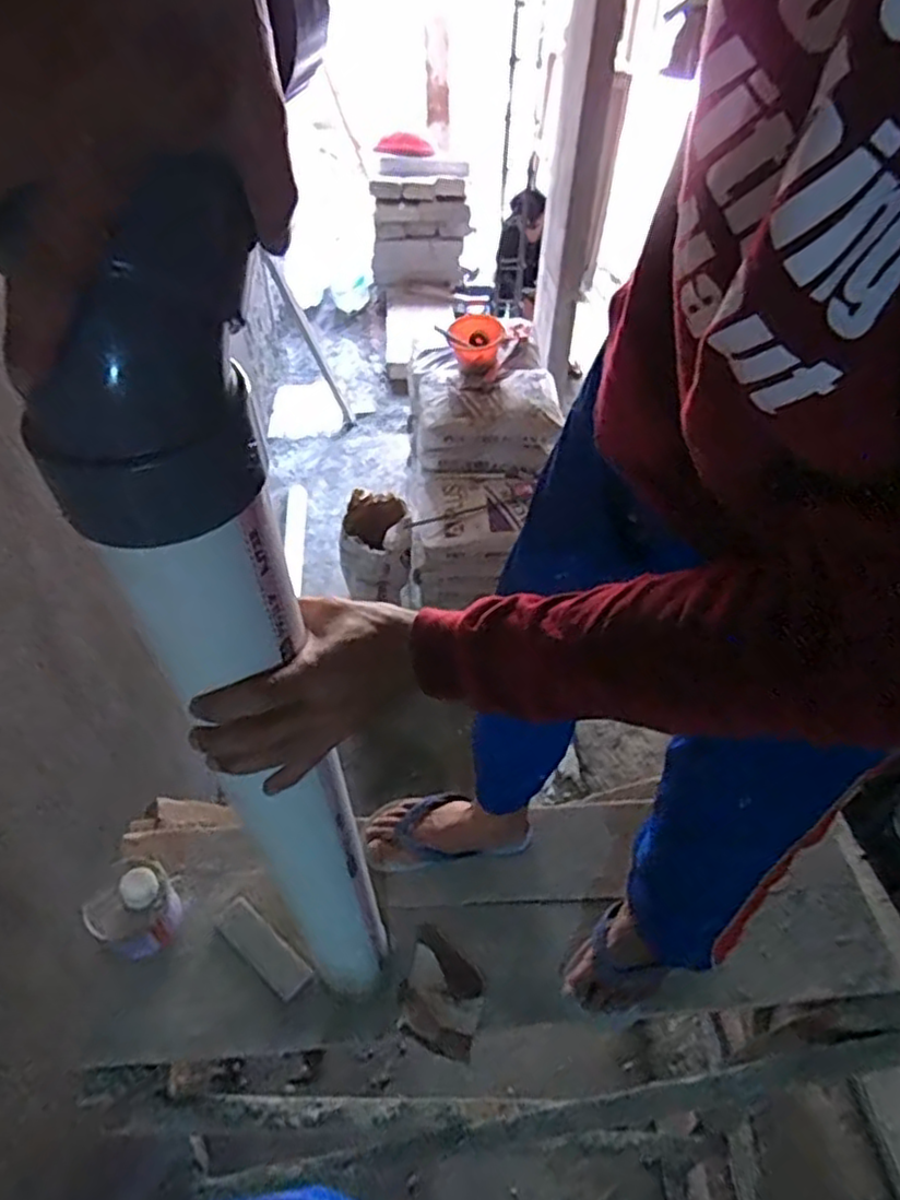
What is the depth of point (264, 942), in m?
0.982
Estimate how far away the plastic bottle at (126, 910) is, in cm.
96.3
